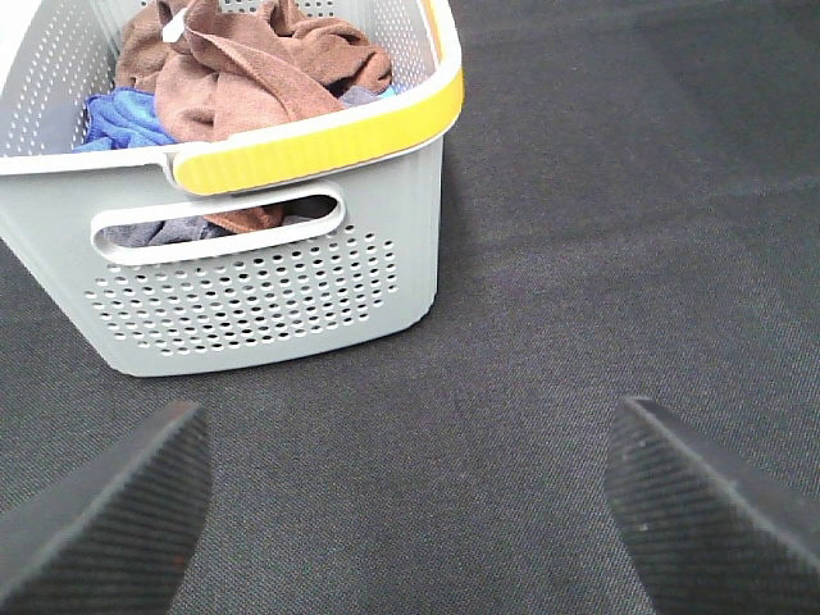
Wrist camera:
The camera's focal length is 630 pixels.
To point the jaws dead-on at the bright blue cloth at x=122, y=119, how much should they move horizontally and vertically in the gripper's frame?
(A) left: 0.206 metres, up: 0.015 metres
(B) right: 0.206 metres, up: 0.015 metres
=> A
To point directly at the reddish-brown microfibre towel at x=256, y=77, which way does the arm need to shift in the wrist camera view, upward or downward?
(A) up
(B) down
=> A
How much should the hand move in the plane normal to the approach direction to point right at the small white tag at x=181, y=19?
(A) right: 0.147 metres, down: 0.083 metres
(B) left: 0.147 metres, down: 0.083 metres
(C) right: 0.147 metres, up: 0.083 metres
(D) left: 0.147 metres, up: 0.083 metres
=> D
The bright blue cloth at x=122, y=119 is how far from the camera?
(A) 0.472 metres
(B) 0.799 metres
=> A
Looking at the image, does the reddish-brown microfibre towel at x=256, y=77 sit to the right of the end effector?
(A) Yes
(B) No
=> B
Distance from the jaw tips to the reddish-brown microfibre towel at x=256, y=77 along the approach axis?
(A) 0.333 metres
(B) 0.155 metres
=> A
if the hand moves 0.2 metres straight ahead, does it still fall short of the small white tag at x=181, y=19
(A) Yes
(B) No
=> A
